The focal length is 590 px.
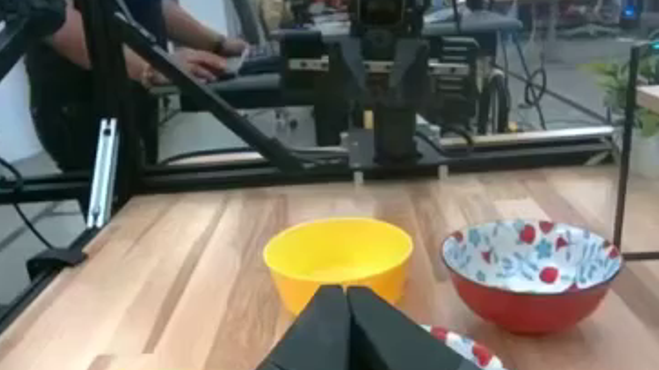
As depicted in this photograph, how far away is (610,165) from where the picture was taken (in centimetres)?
75.9

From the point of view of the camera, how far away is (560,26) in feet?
12.979

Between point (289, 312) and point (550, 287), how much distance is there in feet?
0.662

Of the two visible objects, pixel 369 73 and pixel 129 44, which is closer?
pixel 369 73

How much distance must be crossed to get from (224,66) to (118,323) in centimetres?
97.1

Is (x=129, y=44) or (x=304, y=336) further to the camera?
(x=129, y=44)

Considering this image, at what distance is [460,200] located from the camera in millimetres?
684

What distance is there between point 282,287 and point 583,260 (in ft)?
0.734

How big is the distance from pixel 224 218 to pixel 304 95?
18.5cm

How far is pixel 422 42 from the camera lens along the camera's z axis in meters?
0.547

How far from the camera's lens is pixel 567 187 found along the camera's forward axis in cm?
69.9

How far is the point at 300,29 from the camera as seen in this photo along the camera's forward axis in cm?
56.8

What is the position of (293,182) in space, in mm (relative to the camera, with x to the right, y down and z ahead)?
(-50, -3, 786)

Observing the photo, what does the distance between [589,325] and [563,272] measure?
0.044m

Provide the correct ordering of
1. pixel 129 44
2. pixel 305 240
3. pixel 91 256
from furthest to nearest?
pixel 129 44
pixel 91 256
pixel 305 240

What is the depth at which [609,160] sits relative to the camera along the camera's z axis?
2.523 ft

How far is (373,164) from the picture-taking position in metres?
0.768

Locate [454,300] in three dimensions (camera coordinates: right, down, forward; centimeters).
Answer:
(9.8, 9.2, 47.4)

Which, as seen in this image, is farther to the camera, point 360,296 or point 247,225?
point 247,225

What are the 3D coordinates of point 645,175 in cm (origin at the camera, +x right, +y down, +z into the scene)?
(36.2, -1.1, 70.3)

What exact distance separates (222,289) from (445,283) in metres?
0.192

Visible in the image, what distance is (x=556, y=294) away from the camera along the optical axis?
36.7 centimetres

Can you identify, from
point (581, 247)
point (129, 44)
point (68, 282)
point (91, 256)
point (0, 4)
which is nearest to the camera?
point (581, 247)
